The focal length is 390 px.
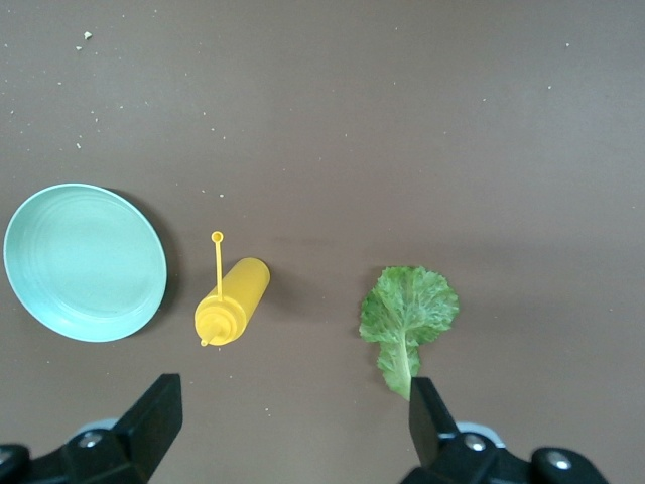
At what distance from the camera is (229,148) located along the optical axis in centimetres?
45.7

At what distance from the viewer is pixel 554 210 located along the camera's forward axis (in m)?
0.463

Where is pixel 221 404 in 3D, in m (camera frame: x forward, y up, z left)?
(0.535, -0.222, 0.143)

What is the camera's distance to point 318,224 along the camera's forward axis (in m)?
0.474

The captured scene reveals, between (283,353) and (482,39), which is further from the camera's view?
(283,353)

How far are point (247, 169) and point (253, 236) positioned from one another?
8.1cm

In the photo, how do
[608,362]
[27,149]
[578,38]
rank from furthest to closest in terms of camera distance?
1. [608,362]
2. [27,149]
3. [578,38]

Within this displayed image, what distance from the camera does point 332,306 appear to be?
0.498 meters

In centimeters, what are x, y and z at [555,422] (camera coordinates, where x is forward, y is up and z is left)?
(52.6, -24.4, -31.4)

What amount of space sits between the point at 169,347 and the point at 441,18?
0.517 m

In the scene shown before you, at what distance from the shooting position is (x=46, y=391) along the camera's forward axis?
538 millimetres

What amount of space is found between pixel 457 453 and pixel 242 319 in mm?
281

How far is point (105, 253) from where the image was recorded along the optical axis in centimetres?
48.6

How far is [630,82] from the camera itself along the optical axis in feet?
1.410

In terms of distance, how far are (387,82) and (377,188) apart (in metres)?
0.119

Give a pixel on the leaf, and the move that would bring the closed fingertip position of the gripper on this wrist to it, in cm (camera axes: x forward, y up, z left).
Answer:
(406, 314), offset (30.9, -2.6, -11.0)

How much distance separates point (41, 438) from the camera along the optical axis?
0.554m
